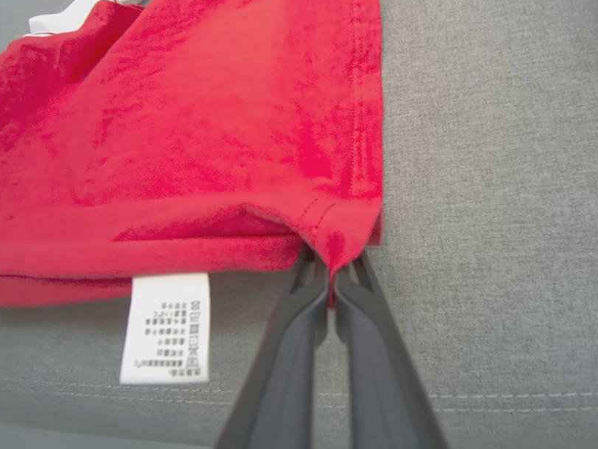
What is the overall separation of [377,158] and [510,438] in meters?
0.143

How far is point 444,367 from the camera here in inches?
6.52

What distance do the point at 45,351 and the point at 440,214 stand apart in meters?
0.251

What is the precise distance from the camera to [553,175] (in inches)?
6.59

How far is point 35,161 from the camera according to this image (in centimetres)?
26.4

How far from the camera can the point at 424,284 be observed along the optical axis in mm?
173

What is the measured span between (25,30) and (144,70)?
0.791 ft

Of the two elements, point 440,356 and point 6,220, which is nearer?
point 440,356

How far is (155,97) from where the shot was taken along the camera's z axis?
256 mm

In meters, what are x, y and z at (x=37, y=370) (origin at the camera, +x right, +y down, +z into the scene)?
(-0.165, 0.092, 0.235)

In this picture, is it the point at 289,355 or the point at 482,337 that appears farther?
the point at 482,337

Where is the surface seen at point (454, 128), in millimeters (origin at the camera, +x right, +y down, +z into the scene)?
(84, -52, 190)

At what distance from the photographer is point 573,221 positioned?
16.0cm

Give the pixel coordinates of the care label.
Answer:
(166,326)

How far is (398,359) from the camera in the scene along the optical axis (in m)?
0.064

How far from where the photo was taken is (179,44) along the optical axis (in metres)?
0.272

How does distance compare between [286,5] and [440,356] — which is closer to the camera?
[440,356]

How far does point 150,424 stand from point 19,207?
0.166 m
